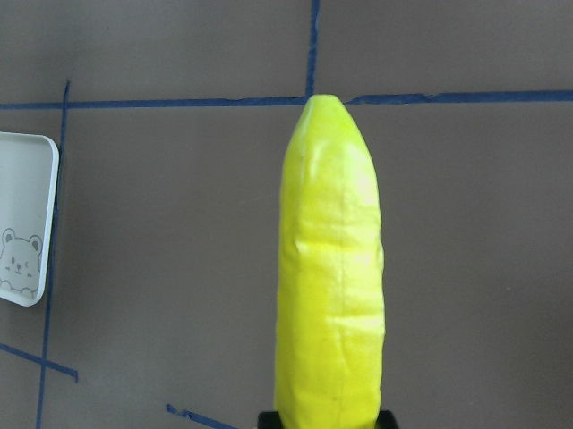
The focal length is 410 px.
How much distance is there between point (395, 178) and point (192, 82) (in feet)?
0.942

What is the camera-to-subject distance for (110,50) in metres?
0.592

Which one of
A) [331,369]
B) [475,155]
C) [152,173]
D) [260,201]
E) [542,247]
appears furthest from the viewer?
[152,173]

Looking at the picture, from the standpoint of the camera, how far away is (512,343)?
37.8cm

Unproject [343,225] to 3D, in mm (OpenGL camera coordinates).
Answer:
(17, -4, -123)

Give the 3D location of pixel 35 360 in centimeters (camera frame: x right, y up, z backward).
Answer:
(-39.4, -23.1, -64.5)

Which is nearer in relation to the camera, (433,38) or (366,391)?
(366,391)

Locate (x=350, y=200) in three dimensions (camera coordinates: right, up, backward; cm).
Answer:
(1.9, 0.4, -12.5)

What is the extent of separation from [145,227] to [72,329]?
0.671 ft

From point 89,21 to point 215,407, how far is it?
573 mm

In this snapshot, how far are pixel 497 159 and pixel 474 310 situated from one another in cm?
14.4

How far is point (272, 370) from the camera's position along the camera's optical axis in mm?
476

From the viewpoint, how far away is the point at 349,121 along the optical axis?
0.138 meters

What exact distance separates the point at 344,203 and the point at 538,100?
342 mm

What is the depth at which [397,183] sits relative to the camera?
423 mm

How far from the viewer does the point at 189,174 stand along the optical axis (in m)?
0.531

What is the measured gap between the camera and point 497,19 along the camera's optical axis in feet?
1.278

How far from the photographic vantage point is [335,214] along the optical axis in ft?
0.405

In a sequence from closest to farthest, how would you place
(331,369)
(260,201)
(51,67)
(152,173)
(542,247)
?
(331,369)
(542,247)
(260,201)
(152,173)
(51,67)

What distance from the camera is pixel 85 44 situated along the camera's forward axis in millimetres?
613

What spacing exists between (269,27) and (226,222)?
23.7 cm

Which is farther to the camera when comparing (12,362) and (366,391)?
(12,362)
